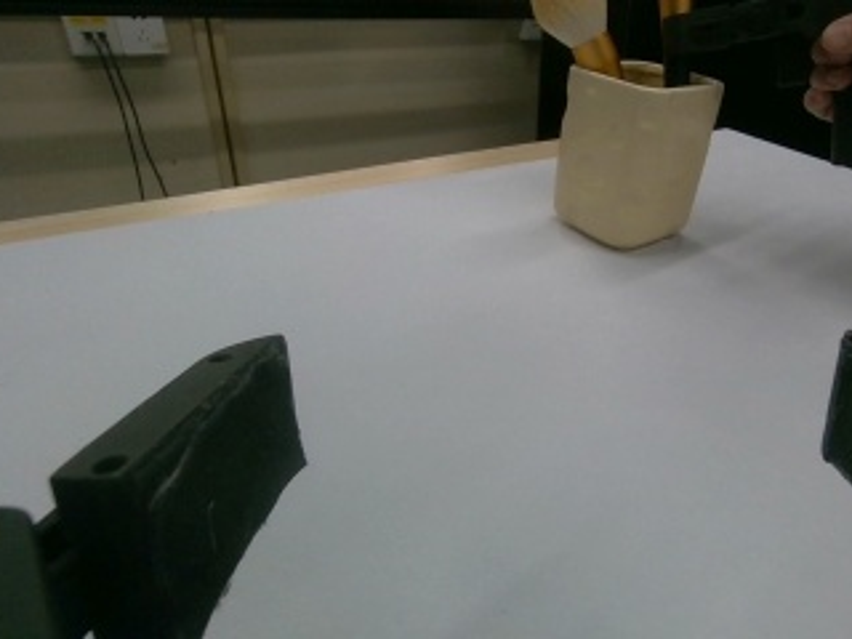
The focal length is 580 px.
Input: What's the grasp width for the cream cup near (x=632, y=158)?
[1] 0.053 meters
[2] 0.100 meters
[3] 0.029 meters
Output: 2
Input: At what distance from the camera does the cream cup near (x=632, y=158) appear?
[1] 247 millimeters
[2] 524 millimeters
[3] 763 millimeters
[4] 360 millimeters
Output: 4
